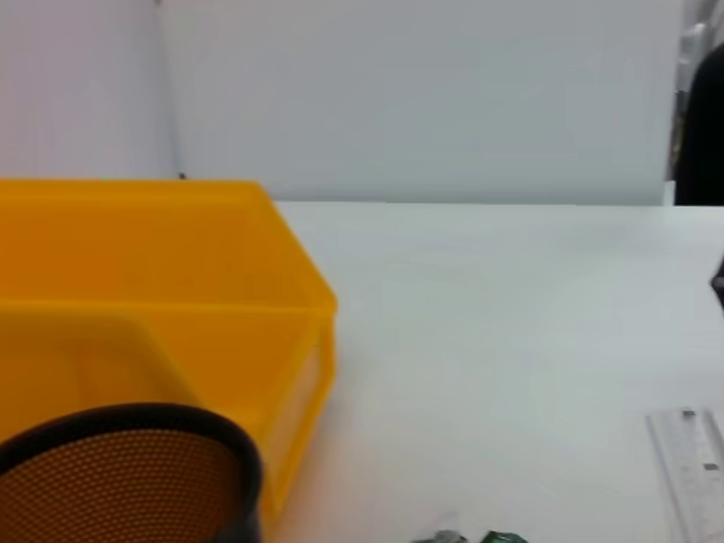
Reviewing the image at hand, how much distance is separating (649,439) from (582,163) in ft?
1.119

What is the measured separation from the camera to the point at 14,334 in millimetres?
303

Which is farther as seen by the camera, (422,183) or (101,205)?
(422,183)

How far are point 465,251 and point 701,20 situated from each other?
5.523 feet

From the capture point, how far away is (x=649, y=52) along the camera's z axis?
67.4 cm

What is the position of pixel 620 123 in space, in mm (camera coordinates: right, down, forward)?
(198, -113, 697)

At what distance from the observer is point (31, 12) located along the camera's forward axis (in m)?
0.563

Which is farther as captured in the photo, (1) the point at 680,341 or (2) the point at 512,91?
(2) the point at 512,91

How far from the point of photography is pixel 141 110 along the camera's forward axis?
28.00 inches

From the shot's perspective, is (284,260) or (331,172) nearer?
(284,260)

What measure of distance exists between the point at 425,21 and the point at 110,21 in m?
0.230

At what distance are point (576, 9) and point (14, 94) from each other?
394 mm

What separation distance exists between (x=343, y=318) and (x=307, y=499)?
177 millimetres

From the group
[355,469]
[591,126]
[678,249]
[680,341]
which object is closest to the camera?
[355,469]

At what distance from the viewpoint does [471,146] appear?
2.379 feet

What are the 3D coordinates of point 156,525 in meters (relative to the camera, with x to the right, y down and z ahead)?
(-0.064, 0.080, 0.284)

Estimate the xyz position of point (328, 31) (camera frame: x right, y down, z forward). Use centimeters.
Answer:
(-2.6, -18.6, 71.2)

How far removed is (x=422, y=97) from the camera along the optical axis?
28.24 inches

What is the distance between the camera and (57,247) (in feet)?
1.425

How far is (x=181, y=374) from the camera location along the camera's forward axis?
0.979 feet

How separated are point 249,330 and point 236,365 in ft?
0.069

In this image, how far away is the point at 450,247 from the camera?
0.650m

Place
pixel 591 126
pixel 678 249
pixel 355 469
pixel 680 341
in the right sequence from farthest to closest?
pixel 591 126 > pixel 678 249 > pixel 680 341 > pixel 355 469
